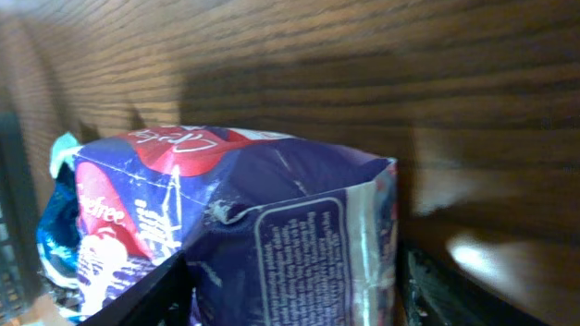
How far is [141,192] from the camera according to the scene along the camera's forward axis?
0.096 m

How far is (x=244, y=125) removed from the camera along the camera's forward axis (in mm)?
133

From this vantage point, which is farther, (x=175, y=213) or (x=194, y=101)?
(x=194, y=101)

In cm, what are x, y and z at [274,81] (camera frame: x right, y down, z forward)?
(-0.6, -3.2, 11.7)

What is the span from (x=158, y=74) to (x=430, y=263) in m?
0.163

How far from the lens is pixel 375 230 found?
0.253 ft

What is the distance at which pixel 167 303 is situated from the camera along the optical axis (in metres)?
0.076

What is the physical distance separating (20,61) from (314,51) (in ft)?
1.488

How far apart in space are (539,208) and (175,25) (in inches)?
6.44

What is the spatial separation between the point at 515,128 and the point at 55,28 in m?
0.347

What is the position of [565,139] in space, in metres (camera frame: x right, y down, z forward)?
(0.062, -0.005, 0.067)

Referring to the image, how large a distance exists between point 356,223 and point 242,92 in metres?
0.080

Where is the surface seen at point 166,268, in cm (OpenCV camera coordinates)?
(-3.3, 2.8, 7.9)

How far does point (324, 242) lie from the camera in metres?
0.073

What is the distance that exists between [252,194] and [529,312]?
0.254 ft

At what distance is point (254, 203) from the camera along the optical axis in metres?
0.071

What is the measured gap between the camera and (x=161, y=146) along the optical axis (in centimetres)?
10.0

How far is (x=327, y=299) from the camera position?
7.7 cm

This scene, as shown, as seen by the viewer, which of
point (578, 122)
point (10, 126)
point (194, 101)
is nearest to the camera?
point (578, 122)

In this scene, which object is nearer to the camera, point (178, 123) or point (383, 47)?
point (383, 47)

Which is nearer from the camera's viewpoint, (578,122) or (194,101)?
(578,122)

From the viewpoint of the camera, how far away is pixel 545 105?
68 millimetres

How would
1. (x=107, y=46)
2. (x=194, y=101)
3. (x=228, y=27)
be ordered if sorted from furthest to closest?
(x=107, y=46)
(x=194, y=101)
(x=228, y=27)
